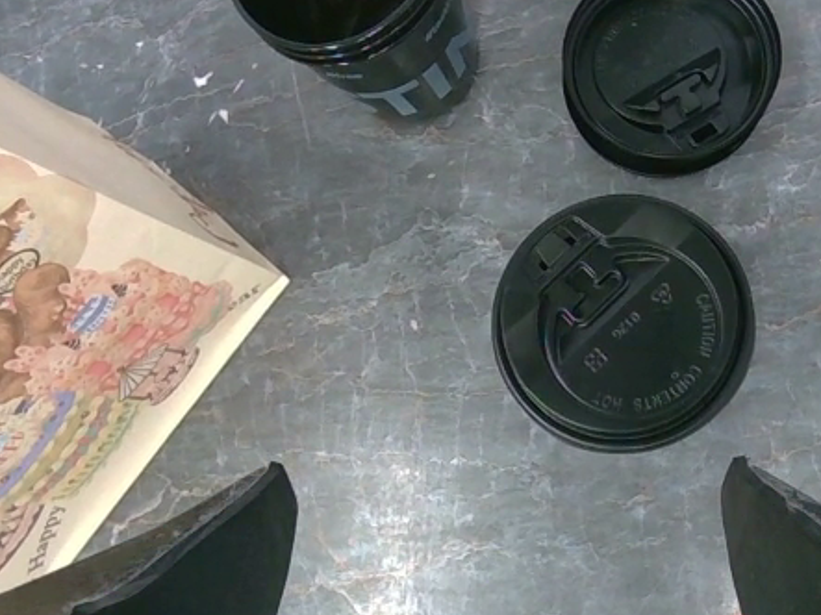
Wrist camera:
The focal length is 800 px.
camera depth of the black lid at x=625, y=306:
26.8 cm
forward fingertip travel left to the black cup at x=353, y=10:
27.2 cm
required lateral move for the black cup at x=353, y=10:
left
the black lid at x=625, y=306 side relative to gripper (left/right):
right
